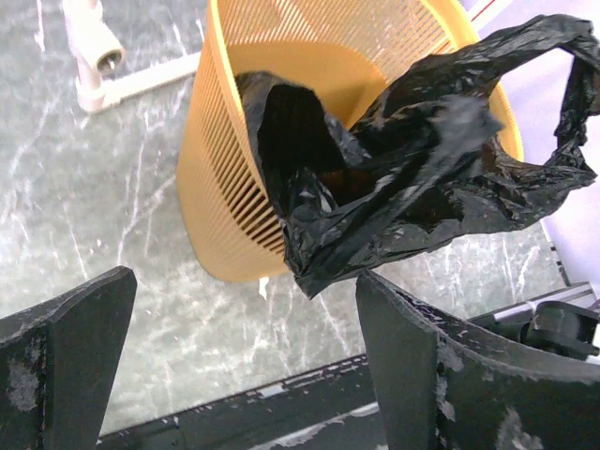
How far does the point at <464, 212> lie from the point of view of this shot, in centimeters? About 28.0 centimeters.
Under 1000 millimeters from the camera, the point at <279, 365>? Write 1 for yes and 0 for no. 1
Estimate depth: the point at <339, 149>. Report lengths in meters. It's roughly 0.212 meters from the lens.
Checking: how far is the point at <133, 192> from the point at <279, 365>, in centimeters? They're about 28.9 centimeters apart.
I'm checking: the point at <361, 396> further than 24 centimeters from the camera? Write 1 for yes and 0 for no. 1
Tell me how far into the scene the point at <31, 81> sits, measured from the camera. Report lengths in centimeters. I'd estimate 47.9 centimeters.
